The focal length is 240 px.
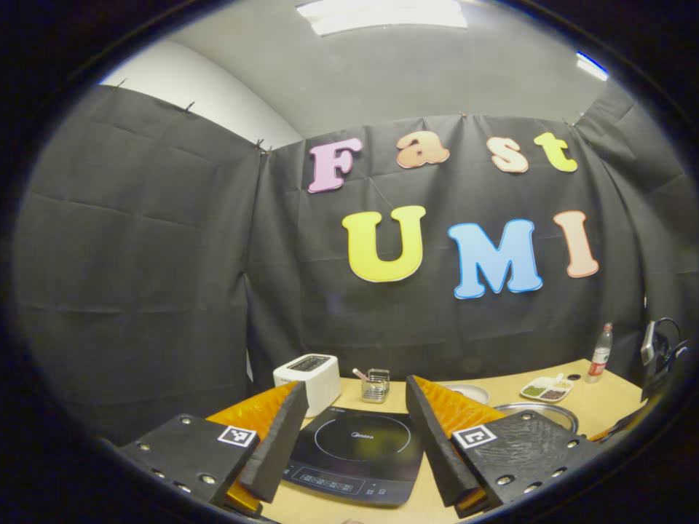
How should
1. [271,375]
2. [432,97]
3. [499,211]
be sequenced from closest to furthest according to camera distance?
[499,211] < [271,375] < [432,97]

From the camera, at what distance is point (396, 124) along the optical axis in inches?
42.81

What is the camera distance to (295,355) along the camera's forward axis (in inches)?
38.11

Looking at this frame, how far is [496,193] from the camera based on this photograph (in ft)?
2.699

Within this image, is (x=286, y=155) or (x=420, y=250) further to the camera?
(x=286, y=155)

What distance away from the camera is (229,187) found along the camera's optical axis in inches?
43.84

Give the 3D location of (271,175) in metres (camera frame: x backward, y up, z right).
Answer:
(-1.246, 0.589, -0.468)

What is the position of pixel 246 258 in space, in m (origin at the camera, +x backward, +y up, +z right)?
(-1.106, 0.021, -0.525)

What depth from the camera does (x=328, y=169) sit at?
3.744 ft

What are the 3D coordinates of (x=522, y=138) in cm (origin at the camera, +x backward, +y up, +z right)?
(-82.1, 77.0, 92.2)

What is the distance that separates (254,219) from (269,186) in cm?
23.5

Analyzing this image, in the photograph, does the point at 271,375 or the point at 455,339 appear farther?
the point at 271,375

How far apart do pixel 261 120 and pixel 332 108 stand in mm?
875

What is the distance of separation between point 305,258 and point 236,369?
662 mm

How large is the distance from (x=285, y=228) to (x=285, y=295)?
0.372m

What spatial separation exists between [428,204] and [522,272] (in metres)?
0.508

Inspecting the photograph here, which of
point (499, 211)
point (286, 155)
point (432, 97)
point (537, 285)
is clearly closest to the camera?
point (537, 285)

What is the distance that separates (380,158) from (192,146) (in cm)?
104.3

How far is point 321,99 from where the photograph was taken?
2.019m

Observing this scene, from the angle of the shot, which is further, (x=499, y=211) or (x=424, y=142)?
(x=424, y=142)

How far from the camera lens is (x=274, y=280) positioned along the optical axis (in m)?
1.043

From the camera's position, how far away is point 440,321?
819 millimetres

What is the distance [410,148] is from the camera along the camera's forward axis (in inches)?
40.22
